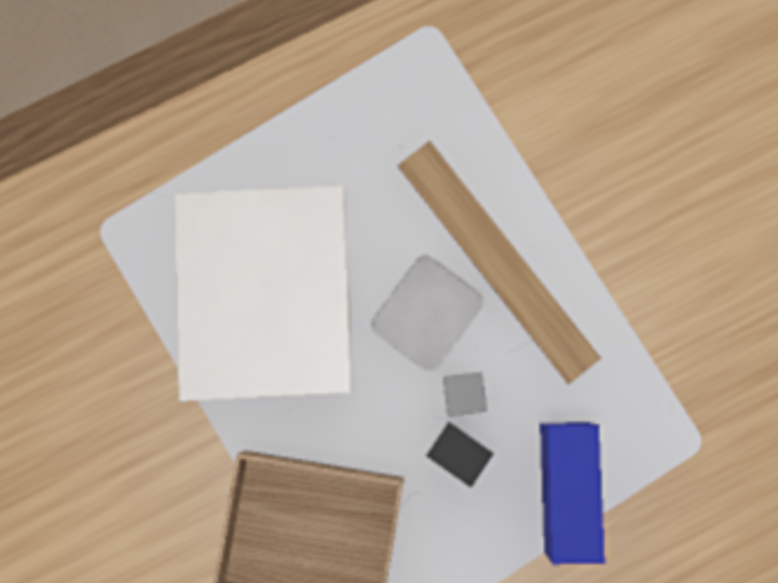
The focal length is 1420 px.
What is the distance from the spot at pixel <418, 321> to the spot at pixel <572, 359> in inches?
4.4 in
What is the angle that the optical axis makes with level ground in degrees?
86 deg
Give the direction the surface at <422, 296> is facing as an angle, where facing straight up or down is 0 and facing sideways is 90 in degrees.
0 deg
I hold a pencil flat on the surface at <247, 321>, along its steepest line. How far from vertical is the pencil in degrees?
90 deg
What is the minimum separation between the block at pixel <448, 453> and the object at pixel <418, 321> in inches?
1.4 in
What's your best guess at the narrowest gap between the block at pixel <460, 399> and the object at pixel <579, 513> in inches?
1.5 in
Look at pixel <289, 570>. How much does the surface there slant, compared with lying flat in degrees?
0 deg
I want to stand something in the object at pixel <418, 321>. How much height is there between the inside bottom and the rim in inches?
0.3 in
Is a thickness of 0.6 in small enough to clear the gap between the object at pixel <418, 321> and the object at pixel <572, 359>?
no
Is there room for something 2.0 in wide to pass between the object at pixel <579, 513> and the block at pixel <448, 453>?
no
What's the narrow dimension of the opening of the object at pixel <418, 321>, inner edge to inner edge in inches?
2.2 in
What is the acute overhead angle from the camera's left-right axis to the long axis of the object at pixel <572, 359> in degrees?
52 deg
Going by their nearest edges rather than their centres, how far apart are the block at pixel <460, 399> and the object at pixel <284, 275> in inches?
2.5 in
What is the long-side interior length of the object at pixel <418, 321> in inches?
2.5 in
